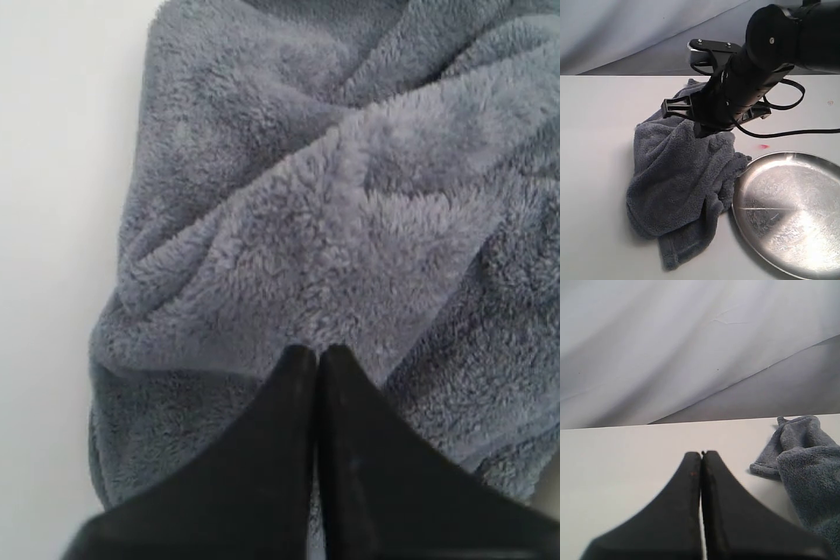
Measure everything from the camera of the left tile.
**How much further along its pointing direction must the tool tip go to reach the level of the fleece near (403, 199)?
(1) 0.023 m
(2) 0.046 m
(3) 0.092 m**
2

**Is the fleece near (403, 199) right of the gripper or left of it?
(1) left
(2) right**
2

